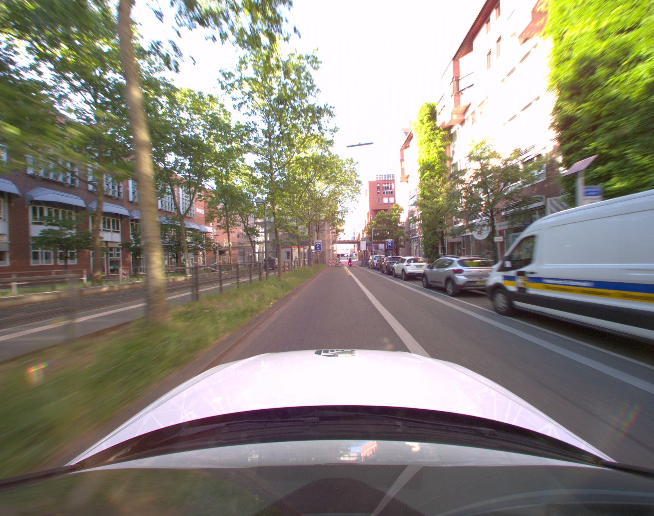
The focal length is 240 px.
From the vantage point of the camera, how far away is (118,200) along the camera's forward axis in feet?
108

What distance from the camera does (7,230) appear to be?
70.7ft

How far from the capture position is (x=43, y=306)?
9.40 meters

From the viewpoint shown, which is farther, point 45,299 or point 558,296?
point 45,299

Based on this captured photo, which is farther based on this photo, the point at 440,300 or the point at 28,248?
the point at 28,248

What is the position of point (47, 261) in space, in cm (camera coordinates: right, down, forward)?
(-2858, 52, 2463)

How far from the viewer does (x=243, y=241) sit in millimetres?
70890

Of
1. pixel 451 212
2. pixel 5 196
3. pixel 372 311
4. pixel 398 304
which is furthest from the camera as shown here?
pixel 5 196

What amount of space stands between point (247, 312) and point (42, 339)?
3.36 m

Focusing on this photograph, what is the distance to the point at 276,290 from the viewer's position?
9074 mm

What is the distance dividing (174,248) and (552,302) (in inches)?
1715

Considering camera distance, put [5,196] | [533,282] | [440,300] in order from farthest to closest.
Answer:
[5,196] → [440,300] → [533,282]

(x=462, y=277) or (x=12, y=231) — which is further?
(x=12, y=231)

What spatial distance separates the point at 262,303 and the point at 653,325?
7.55 m

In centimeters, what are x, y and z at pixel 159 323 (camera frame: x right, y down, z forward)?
(-333, 129, 474)

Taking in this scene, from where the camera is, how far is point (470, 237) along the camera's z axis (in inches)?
965

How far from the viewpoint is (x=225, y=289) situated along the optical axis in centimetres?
943

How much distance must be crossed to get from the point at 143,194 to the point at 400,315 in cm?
643

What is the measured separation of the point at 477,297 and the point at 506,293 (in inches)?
125

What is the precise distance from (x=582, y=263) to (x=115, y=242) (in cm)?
4301

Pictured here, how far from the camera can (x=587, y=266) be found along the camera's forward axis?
4.09 metres

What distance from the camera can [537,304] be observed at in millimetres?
5136

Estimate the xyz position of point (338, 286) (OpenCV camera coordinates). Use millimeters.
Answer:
(409, 1640, 13454)
